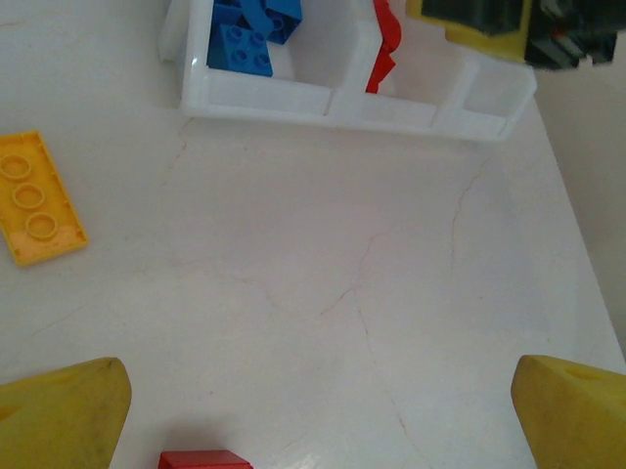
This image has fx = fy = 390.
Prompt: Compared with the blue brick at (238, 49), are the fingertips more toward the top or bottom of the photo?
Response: Bottom.

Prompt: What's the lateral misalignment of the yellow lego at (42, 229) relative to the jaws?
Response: Left: 137 mm.

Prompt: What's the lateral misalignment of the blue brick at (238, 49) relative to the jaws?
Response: Left: 50 mm.

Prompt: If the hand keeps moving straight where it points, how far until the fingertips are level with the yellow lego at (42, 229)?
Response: ~102 mm.

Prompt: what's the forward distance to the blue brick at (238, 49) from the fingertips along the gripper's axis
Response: ~196 mm.

